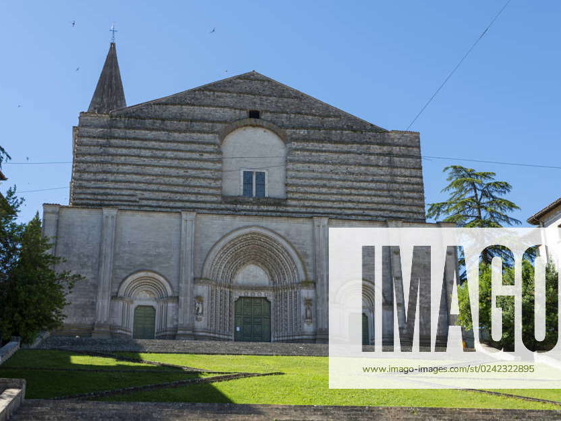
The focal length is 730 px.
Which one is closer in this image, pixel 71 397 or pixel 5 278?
pixel 71 397

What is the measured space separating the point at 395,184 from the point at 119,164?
11577 mm

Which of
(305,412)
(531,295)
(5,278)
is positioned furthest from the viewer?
(531,295)

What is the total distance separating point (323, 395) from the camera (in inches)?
597

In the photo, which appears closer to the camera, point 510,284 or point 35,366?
point 35,366

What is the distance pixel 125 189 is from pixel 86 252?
10.9 ft

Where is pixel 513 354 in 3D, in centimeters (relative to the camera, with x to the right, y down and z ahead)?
(737, 456, 2349)

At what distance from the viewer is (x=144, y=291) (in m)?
27.8

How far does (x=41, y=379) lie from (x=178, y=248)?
487 inches

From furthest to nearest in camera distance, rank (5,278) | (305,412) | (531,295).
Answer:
(531,295)
(5,278)
(305,412)

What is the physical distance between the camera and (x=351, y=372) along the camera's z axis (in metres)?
18.9

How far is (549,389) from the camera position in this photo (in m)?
17.4

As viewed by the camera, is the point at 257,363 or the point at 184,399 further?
the point at 257,363

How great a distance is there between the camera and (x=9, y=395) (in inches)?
508

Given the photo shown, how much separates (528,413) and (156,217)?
17.6 metres

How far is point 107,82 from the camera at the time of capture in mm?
43221

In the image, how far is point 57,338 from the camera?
23278 millimetres

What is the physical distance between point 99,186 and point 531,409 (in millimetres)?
19962

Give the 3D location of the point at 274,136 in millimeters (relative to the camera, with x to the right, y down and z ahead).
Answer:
(-247, -3176, 31598)

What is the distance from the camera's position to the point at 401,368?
20.2 meters

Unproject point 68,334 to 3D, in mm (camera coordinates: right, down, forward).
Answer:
(-7553, 4405, 26018)

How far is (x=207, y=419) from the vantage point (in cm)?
1270

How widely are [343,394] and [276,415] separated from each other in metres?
2.48
